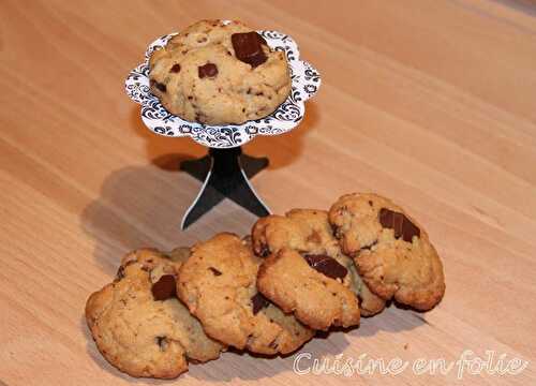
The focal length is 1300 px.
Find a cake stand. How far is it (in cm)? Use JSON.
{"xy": [226, 138], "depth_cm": 63.7}
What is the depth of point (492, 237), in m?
0.715
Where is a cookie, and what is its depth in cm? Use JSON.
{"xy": [219, 74], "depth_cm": 65.0}
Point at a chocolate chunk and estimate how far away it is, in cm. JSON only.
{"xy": [326, 266], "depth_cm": 63.1}
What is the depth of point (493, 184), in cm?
74.6
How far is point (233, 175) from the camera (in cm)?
71.2
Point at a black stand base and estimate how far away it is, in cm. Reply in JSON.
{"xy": [224, 182], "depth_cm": 71.7}
